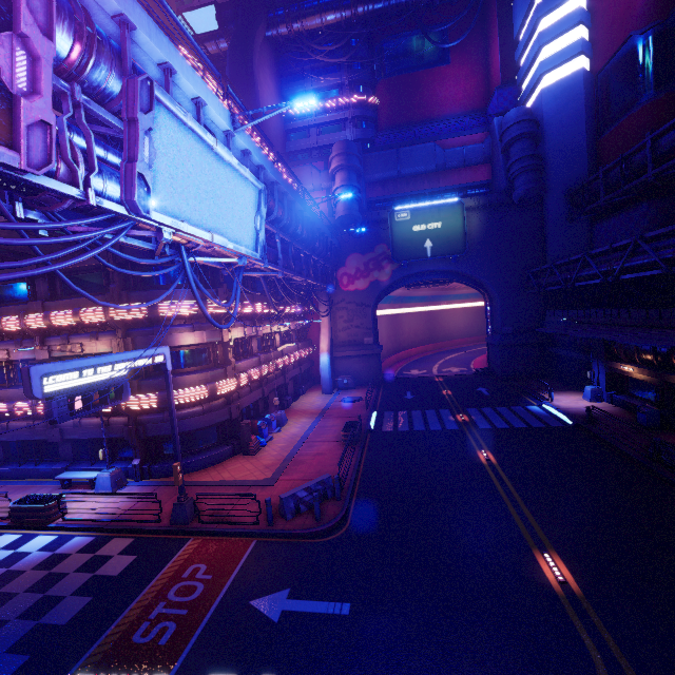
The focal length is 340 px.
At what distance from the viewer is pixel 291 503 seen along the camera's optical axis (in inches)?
532

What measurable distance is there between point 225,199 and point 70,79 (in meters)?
4.76

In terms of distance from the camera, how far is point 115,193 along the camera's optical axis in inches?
330

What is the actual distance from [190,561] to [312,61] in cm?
5631

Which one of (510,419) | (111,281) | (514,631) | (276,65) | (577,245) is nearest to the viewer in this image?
(514,631)

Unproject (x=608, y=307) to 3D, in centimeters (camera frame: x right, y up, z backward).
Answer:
(1875, 208, -2339)

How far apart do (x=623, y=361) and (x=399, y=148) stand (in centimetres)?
2946

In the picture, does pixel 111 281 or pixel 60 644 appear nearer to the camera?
pixel 60 644

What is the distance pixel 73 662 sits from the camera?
27.6 feet

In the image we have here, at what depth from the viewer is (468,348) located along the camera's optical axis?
62.9m

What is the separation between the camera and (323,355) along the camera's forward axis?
3469 cm

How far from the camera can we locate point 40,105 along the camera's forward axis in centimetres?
545

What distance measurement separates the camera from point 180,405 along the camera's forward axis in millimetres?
18625

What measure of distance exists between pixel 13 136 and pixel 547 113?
4045 cm

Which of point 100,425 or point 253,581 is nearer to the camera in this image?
point 253,581

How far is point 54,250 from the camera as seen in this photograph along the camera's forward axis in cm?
1752

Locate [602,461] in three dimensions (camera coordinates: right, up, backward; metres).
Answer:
(12.65, -5.91, -16.09)

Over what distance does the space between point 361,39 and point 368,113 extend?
25.3ft

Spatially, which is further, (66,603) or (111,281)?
(111,281)

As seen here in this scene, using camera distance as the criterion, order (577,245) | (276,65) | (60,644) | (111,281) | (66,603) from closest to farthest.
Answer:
1. (60,644)
2. (66,603)
3. (111,281)
4. (577,245)
5. (276,65)

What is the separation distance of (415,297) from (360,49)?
3590 cm

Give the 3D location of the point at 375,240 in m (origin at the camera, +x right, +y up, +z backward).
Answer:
(4.16, 10.43, -36.47)

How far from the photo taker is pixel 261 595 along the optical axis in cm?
999
